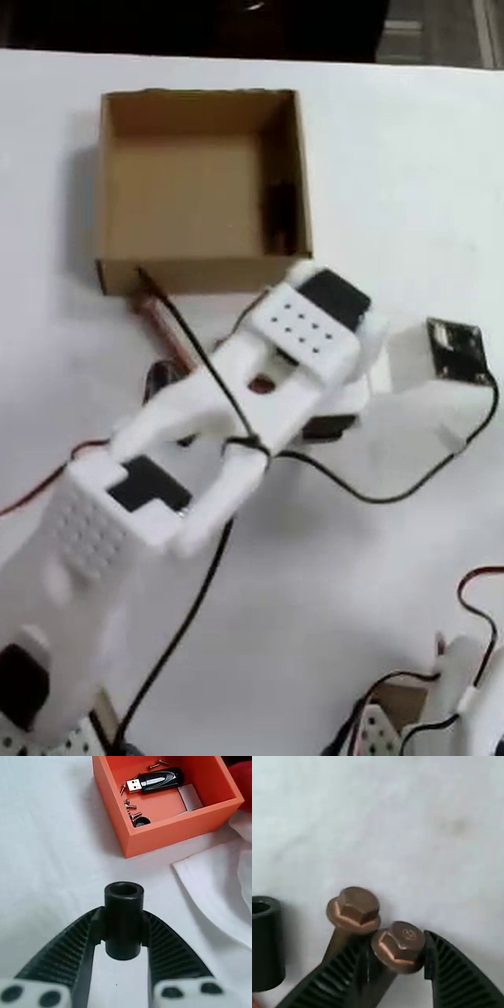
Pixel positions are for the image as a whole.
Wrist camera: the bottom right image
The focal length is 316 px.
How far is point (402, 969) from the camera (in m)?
0.119
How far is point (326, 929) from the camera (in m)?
0.150
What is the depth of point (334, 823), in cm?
13.0
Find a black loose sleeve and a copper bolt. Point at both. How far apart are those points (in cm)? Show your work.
Black loose sleeve: at (255, 943), depth ≈ 12.8 cm
Copper bolt: at (397, 952), depth ≈ 11.7 cm
Offset across the image ≈ 5.8 cm
Depth offset = 12.8 − 11.7 = 1.1 cm
Total distance = √(offset across the image² + depth offset²) = √(5.8² + 1.1²) = 5.9 cm
